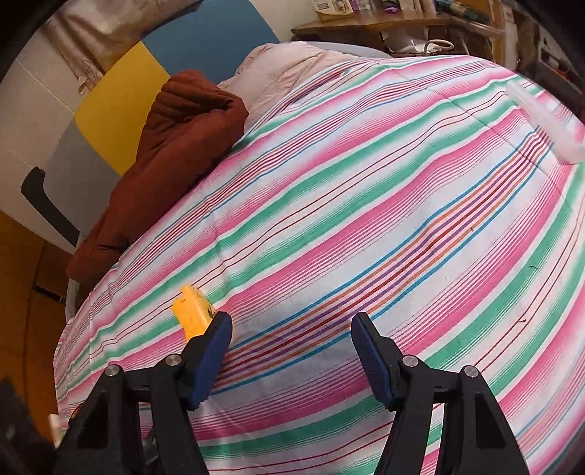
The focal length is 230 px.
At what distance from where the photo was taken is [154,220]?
0.288 metres

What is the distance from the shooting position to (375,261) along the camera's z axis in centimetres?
15.3

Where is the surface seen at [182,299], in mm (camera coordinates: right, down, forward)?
(-96, 40, 182)

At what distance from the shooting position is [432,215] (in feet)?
0.478

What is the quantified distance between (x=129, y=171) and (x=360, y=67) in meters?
0.540

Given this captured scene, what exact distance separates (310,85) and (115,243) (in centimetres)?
42.2

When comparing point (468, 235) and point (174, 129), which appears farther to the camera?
point (174, 129)

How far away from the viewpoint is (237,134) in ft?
0.807

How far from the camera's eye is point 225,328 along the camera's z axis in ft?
0.359

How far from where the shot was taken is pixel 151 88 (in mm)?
481

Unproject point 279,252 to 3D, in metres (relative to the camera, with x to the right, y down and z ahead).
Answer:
(-0.009, -0.002, 0.188)

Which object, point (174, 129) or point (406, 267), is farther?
point (174, 129)

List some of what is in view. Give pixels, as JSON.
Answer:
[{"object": "clear plastic box", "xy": [548, 121]}]

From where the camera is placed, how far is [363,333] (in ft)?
0.328

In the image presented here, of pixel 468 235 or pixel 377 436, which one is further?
pixel 468 235

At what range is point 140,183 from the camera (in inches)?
10.03

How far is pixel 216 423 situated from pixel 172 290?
0.483 feet

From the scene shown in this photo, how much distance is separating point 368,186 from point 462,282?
11.0 cm
